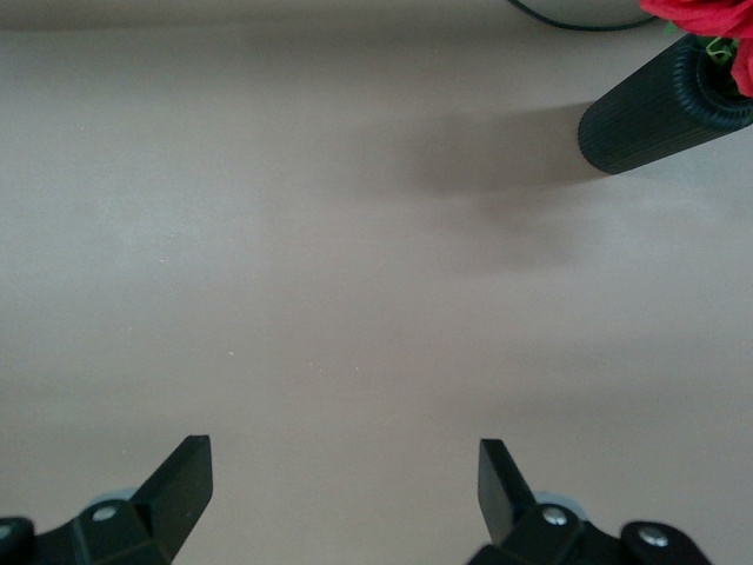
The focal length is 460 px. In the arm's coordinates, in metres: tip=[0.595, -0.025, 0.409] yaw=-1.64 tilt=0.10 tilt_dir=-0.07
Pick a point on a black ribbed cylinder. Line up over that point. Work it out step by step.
Black ribbed cylinder: at (665, 111)
Going straight down, the gripper lands at: (367, 327)
Gap right in the image ≈ 0.271 m
Gap up in the image ≈ 0.210 m
Image right, in the arm's axes = (cos(yaw), sin(yaw)) = (cos(-1.64), sin(-1.64)) = (-0.069, -0.998)
Image up, in the arm's axes = (-sin(yaw), cos(yaw)) = (0.998, -0.069)
Move = gap right × image right + gap up × image up = 0.271 × (-0.069, -0.998) + 0.210 × (0.998, -0.069) = (0.191, -0.285) m
Goal = tip + move = (0.595, -0.025) + (0.191, -0.285) = (0.786, -0.310) m
Distance to move = √(0.191² + (-0.285)²) = 0.343 m
Lined up to begin with (within 0.02 m)? 0.343 ≥ 0.02, so no
